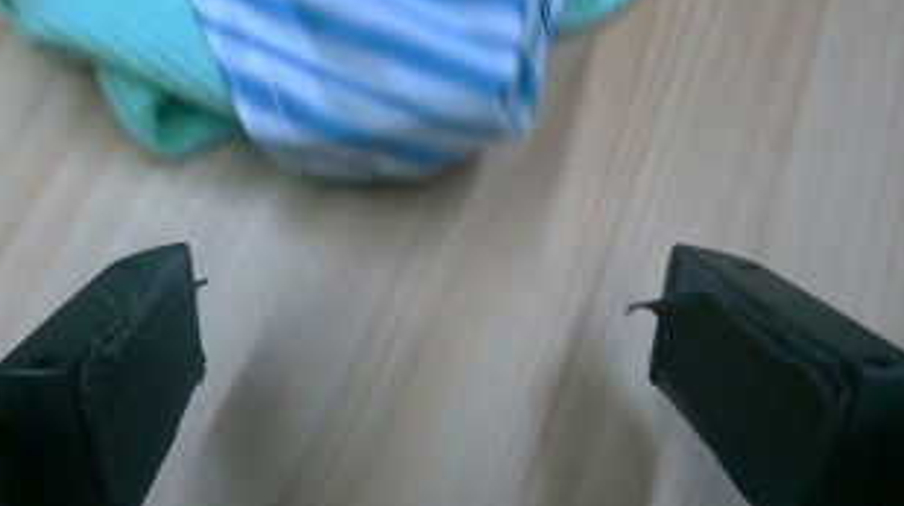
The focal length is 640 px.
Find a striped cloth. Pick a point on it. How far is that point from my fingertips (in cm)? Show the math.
Where the fingertips would meet: pixel (440, 304), depth ≈ 11.2 cm
Striped cloth: pixel (381, 36), depth ≈ 10.4 cm
Ahead = object depth − fingertip depth = 10.4 − 11.2 = -0.8 cm
Right of the fingertips ≈ -1.0 cm
Down from the fingertips ≈ -4.4 cm
Total distance = √(ahead² + right² + down²) = √((-0.8)² + (-1.0)² + (-4.4)²) = 4.6 cm
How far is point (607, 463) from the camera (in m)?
0.11
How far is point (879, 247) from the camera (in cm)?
12.3
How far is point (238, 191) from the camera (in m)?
0.13
